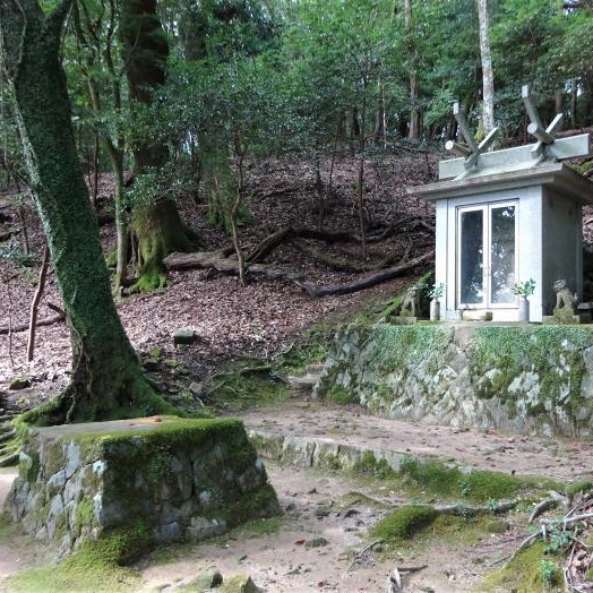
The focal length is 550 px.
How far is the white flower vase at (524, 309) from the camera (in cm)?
709.0
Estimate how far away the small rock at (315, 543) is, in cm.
391.4
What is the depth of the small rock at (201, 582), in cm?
319.9
